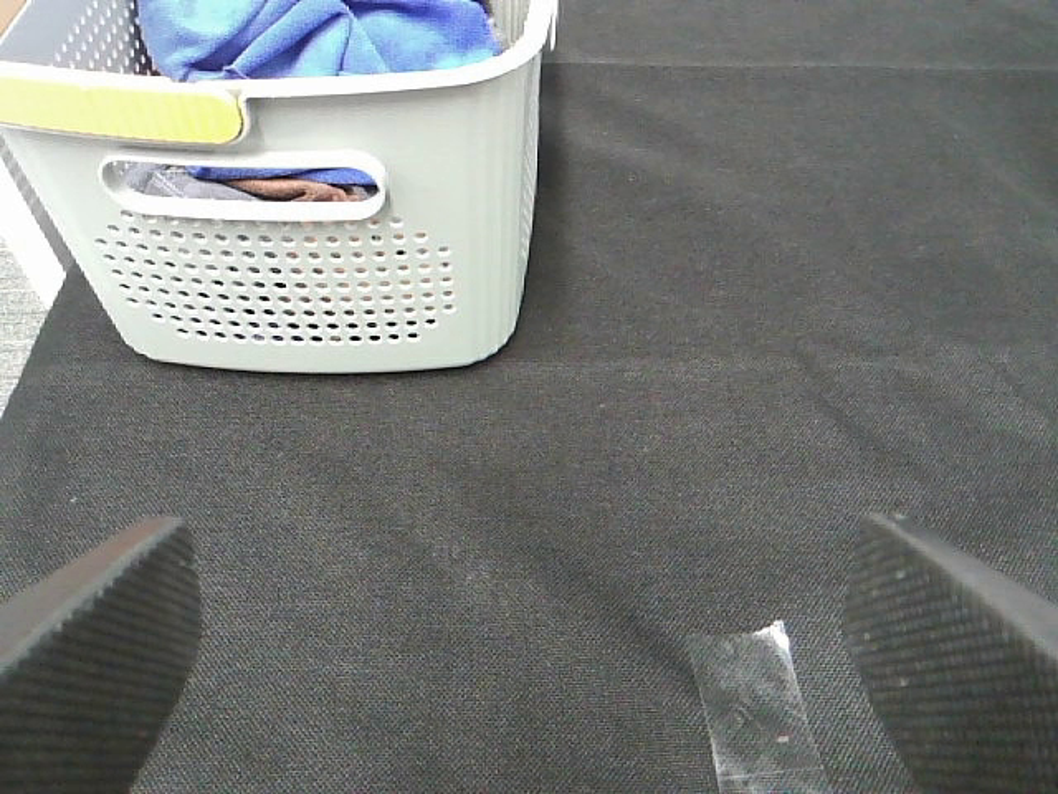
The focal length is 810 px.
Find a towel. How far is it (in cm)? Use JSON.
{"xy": [316, 33], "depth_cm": 55.0}
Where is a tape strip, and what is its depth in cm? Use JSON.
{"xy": [752, 697], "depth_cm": 35.3}
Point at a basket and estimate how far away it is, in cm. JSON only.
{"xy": [333, 248], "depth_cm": 38.5}
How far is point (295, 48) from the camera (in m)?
0.55
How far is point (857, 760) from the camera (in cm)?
33.7
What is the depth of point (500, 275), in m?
0.43
